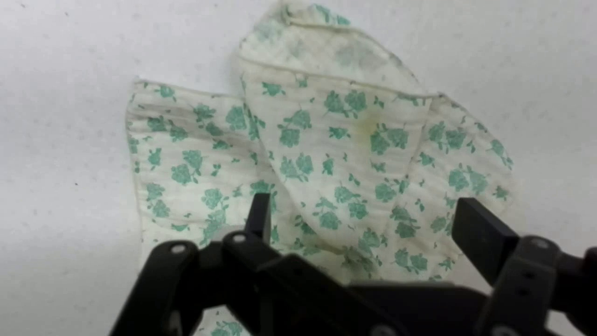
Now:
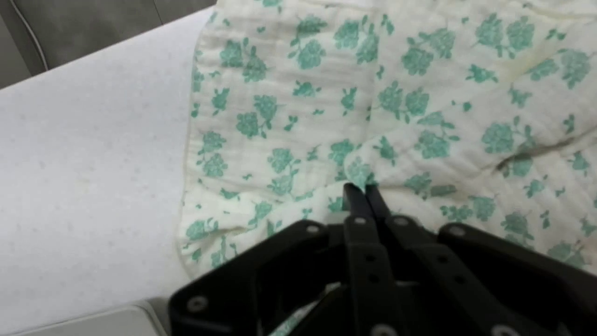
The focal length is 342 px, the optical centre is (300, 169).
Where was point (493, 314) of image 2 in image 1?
on the gripper
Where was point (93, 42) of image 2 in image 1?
out of view
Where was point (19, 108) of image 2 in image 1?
out of view
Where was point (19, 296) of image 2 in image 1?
out of view
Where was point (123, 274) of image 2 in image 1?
out of view
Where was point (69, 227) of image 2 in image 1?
out of view
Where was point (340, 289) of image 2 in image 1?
on the gripper
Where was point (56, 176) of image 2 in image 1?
out of view
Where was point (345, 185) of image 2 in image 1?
moved
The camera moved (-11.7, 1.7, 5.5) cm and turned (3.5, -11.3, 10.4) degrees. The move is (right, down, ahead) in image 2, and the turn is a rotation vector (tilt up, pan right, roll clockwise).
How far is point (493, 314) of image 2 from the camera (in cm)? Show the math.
In image 1: it moves with the camera, so can't triangulate
Depth by eye ≈ 7.4 cm
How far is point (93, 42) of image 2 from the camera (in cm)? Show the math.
In image 1: out of view, so can't triangulate
Depth by eye ≈ 108.9 cm
